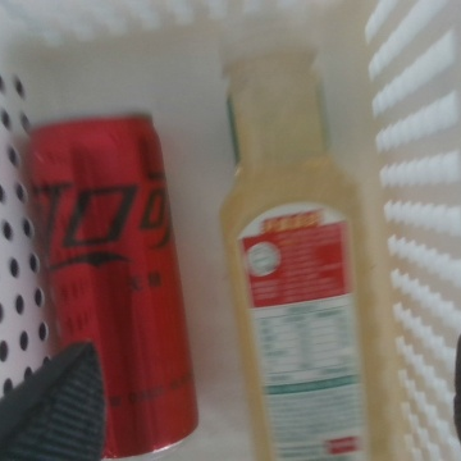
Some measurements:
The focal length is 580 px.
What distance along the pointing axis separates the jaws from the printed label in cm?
8.8 cm
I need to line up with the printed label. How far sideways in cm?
1.0 cm right
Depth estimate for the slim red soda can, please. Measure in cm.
22.4 cm
